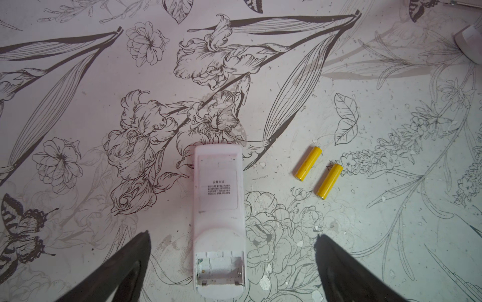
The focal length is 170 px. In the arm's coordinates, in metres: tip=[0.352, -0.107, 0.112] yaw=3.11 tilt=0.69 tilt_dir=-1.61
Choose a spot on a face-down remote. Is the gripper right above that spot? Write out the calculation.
Face-down remote: pixel (219, 209)
Spot straight below the gripper: (229, 218)
Offset right in the image ≈ -0.011 m
Offset up in the image ≈ 0.009 m
Image right, in the arm's axes = (cos(yaw), sin(yaw)) = (cos(3.11), sin(3.11)) = (-1.000, 0.032)
Image up, in the arm's axes = (-sin(yaw), cos(yaw)) = (-0.032, -1.000)
Move = offset right × image right + offset up × image up = -0.011 × (-1.000, 0.032) + 0.009 × (-0.032, -1.000) = (0.011, -0.009) m
Goal = tip + move = (0.352, -0.107) + (0.011, -0.009) = (0.363, -0.116) m
Distance to move = √(0.011² + (-0.009)²) = 0.014 m
Lined up (within 0.02 m)? 0.014 < 0.02, so yes
